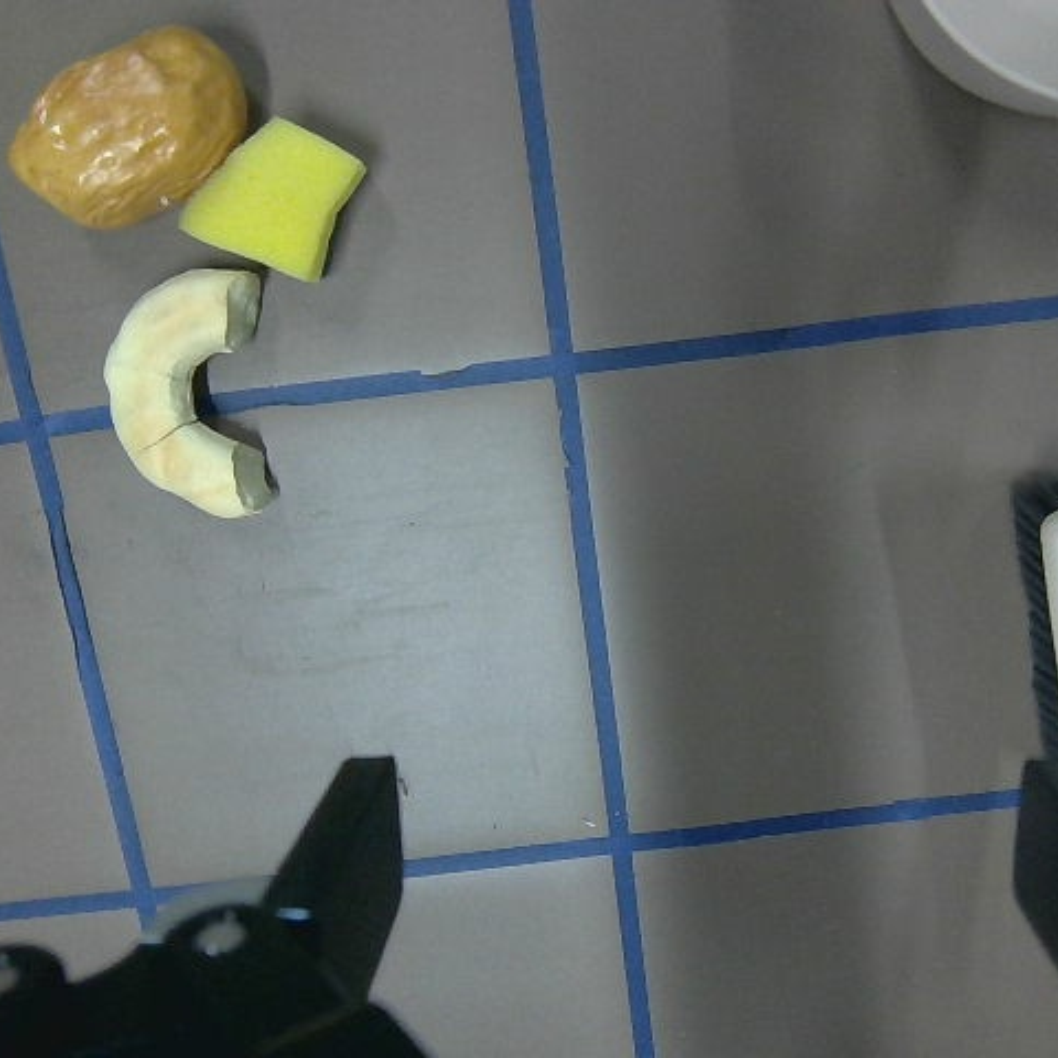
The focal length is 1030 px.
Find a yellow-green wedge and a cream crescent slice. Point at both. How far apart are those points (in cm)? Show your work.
Yellow-green wedge: at (274, 199), depth ≈ 41.6 cm
Cream crescent slice: at (175, 397), depth ≈ 43.6 cm
Offset across the image ≈ 9.2 cm
Depth offset = 43.6 - 41.6 = 2.0 cm
Distance = sqrt(offset across the image^2 + depth offset^2) = sqrt(9.2^2 + 2.0^2) = 9.4 cm
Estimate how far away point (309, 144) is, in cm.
41.5
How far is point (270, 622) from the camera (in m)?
0.482
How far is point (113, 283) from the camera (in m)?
0.449
